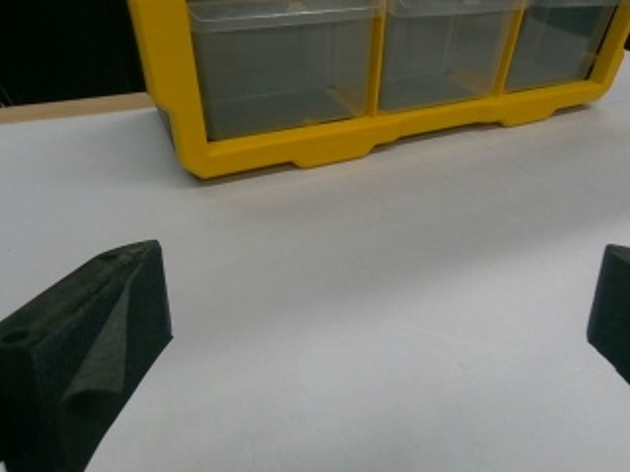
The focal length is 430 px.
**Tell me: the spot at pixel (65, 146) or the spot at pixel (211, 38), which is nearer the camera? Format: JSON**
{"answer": "spot at pixel (211, 38)"}

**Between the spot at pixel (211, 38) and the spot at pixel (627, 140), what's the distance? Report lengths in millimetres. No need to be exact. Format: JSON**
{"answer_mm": 343}

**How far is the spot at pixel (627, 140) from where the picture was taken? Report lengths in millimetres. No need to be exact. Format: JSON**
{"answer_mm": 349}

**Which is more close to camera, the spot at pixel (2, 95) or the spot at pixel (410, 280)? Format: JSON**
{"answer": "spot at pixel (410, 280)"}

